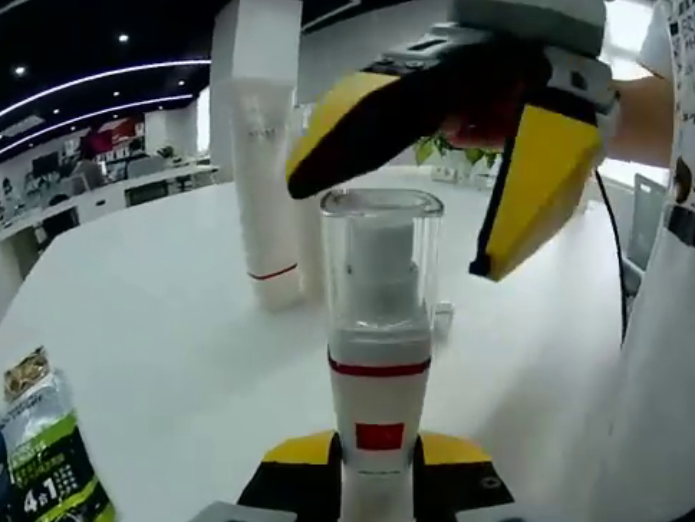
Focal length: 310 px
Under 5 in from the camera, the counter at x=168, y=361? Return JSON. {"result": false}
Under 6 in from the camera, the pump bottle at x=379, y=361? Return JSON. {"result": true}
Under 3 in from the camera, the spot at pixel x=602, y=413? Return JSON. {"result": false}
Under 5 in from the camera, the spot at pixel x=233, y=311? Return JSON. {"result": false}
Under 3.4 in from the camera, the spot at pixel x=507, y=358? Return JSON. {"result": false}
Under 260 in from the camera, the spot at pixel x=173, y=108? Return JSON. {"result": true}
